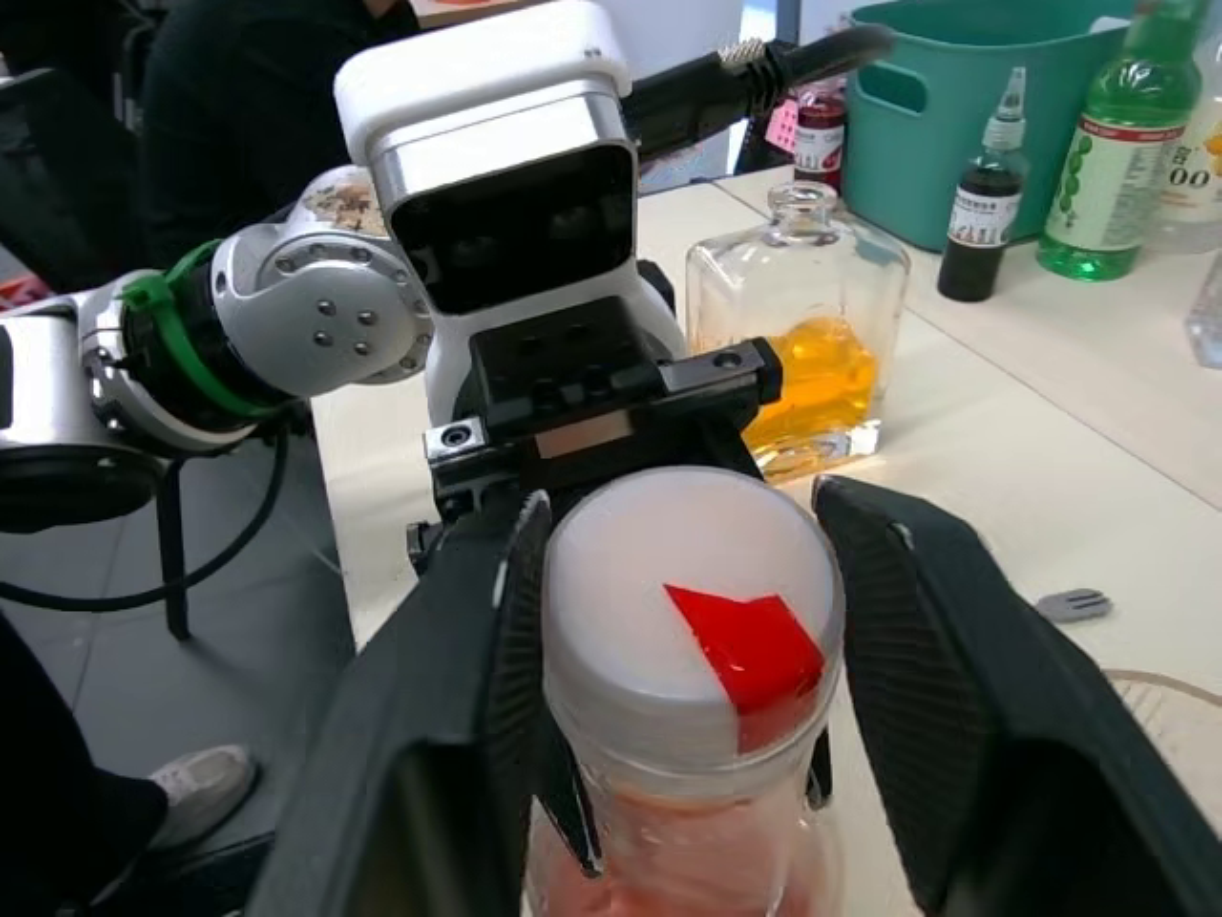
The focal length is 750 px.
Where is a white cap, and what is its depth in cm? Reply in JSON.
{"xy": [690, 610], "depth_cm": 8.6}
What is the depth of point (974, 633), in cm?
6.3
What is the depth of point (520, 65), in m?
0.109
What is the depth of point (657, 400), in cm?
14.7
